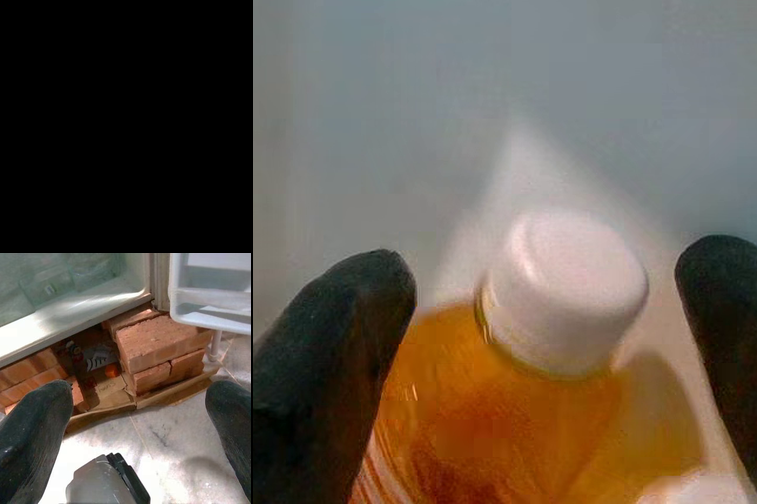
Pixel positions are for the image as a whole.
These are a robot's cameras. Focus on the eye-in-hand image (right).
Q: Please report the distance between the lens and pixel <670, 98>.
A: about 3.8 inches
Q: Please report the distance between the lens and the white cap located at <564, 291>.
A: about 3.2 inches
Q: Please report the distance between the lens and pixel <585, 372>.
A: about 3.5 inches
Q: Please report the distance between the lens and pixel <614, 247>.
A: about 3.6 inches
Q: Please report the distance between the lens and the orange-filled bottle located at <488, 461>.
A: about 3.4 inches
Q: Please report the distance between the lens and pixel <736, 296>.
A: about 3.0 inches
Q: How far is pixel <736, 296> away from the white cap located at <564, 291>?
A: about 1.1 inches
